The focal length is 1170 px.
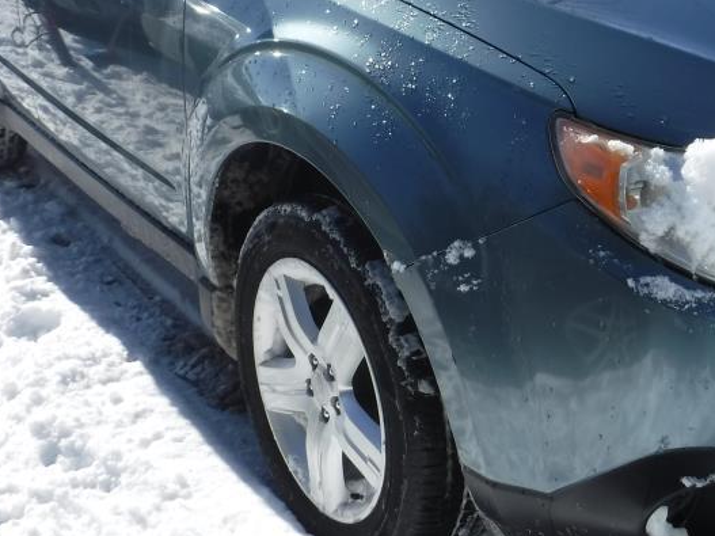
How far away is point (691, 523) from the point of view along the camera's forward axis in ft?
6.10

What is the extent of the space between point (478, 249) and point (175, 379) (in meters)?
1.56

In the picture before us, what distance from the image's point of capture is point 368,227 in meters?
2.06

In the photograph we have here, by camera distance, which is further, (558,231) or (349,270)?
(349,270)

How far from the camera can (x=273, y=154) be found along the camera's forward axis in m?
2.43

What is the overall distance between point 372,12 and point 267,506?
1137 millimetres

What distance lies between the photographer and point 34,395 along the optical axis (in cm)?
310

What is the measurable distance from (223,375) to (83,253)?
3.31 ft

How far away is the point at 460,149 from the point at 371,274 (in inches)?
13.1

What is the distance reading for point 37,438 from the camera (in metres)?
2.92

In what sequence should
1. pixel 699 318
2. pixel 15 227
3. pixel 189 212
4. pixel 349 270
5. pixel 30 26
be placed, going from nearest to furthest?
1. pixel 699 318
2. pixel 349 270
3. pixel 189 212
4. pixel 30 26
5. pixel 15 227

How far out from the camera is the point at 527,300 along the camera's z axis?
1799 millimetres

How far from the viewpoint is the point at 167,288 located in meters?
3.02

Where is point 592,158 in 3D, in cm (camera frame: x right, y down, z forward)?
(36, -17, 176)

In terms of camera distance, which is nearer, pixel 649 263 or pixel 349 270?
pixel 649 263

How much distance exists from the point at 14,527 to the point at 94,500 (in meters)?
0.17

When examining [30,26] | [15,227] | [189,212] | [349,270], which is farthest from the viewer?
[15,227]

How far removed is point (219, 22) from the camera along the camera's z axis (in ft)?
8.01

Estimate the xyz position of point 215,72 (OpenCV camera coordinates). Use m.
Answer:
(-0.30, -0.41, 2.45)

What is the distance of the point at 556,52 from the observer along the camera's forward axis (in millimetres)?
1889

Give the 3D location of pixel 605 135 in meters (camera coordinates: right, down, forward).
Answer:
(0.38, -0.20, 1.76)

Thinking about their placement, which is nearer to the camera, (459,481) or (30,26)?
(459,481)

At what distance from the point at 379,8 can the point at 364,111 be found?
0.21 m
